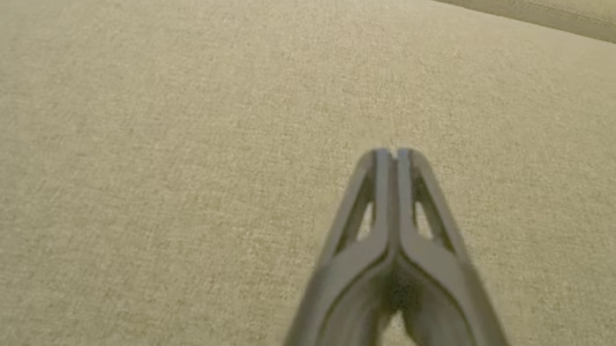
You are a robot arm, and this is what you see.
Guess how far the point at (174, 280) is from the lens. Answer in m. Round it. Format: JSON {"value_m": 0.23}
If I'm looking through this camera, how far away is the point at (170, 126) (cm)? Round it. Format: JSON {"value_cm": 29}
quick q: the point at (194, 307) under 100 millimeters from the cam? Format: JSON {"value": false}
